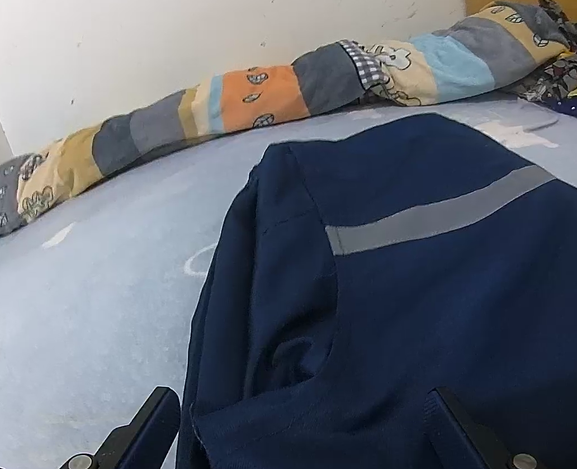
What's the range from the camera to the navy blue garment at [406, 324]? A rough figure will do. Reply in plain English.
Approximately 14 centimeters.

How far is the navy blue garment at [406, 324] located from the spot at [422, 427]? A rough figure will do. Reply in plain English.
Around 5 centimeters, point to point.

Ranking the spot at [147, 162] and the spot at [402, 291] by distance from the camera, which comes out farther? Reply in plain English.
The spot at [147, 162] is further.

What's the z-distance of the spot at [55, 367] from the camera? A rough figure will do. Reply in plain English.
21 centimeters.

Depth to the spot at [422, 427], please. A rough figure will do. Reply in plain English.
It's 10 centimeters away.

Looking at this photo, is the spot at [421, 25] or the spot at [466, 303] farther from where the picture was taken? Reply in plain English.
Looks like the spot at [421, 25].

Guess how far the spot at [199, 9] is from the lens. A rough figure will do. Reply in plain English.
I'd estimate 100 centimeters.

